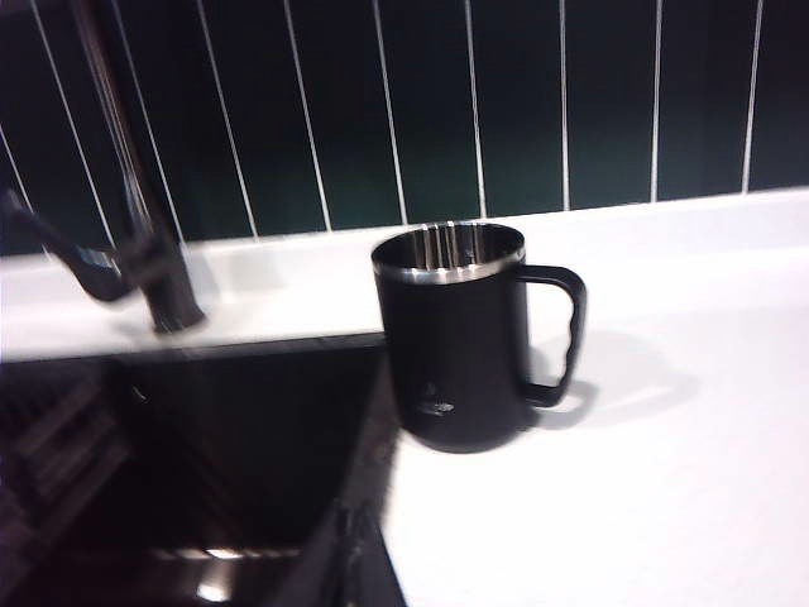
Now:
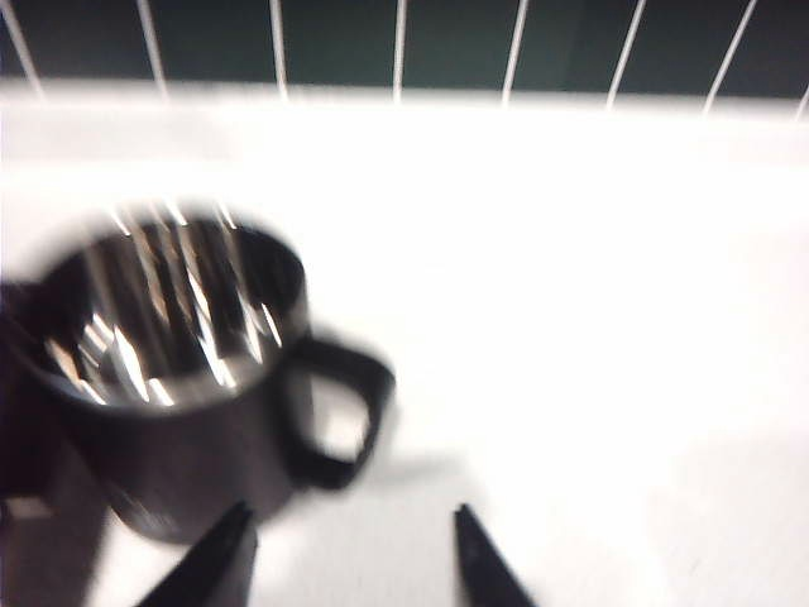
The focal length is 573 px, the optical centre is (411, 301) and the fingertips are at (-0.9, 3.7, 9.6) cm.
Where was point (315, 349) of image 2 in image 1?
[528, 268]
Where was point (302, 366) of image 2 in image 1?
[520, 283]
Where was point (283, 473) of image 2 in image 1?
[511, 387]
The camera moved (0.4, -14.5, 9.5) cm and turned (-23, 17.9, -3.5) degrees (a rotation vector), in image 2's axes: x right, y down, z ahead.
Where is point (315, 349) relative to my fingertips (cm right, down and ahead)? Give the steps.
Match in image 1: (528, 268)
Lens distortion: small
Without the rotation = (528, 268) rotated by (23, -17.9, 3.5) degrees = (357, 21)
Disparity in y = 21 - 349 = -328 px
Pixels from centre = 21 - 301 = -280 px
Depth = (focal length × move down - pixels from centre × move ahead) / disparity = (573 × (-14.5) - (-280) × 9.5) / (-328) = (-8308.5 - (-2660)) / (-328) = -5648.5 / (-328) = 17.2 cm
Right of the camera = (x - centre x) × depth / focal length = (315 - 411) × 17.2 / 573 = -2.9 cm
Down from the camera = (y - centre y) × depth / focal length = (349 - 301) × 17.2 / 573 = 1.4 cm
Offset = (right, down, depth) - fingertips = (-2.9, 1.4, 17.2) - (-0.9, 3.7, 9.6) = (-2.0, -2.3, 7.6) cm
Would closing now pinch that exact spot? no
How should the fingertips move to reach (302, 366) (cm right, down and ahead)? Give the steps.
Match in image 1: (520, 283)
Lens distortion: small
Without the rotation = (520, 283) rotated by (23, -17.9, 3.5) degrees = (347, 38)
Disparity in y = 38 - 366 = -328 px
Pixels from centre = 38 - 301 = -263 px
Depth = (focal length × move down - pixels from centre × move ahead) / disparity = (573 × (-14.5) - (-263) × 9.5) / (-328) = (-8308.5 - (-2498.5)) / (-328) = -5810 / (-328) = 17.7 cm
Right of the camera = (x - centre x) × depth / focal length = (302 - 411) × 17.7 / 573 = -3.4 cm
Down from the camera = (y - centre y) × depth / focal length = (366 - 301) × 17.7 / 573 = 2.0 cm
Offset = (right, down, depth) - fingertips = (-3.4, 2.0, 17.7) - (-0.9, 3.7, 9.6) = (-2.5, -1.7, 8.1) cm
Would closing now pinch that exact spot? no
